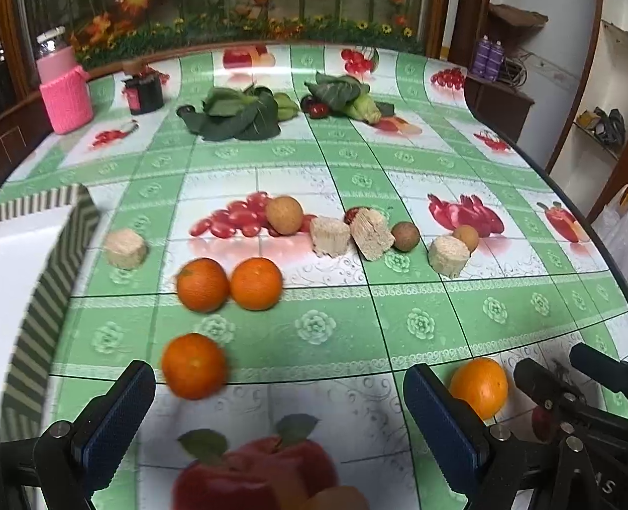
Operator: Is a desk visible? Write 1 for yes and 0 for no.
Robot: 1
